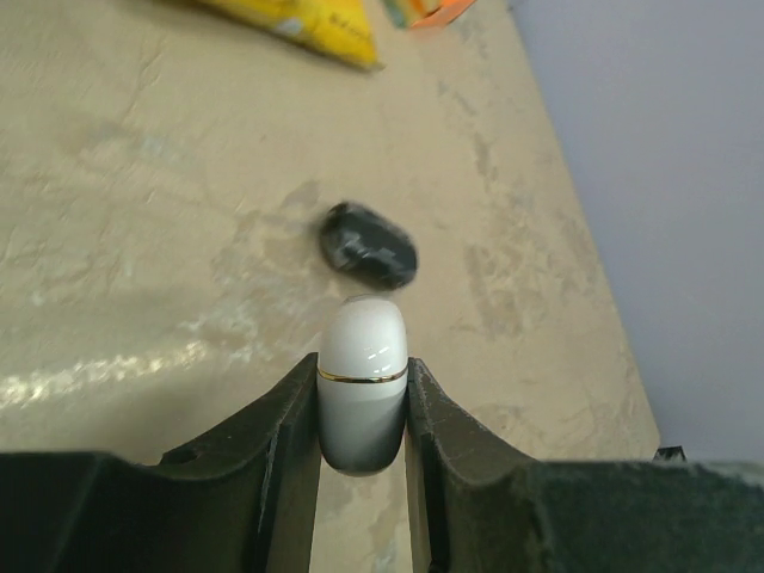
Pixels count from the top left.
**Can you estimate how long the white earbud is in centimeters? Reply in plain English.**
I'd put the white earbud at 4.3 cm.

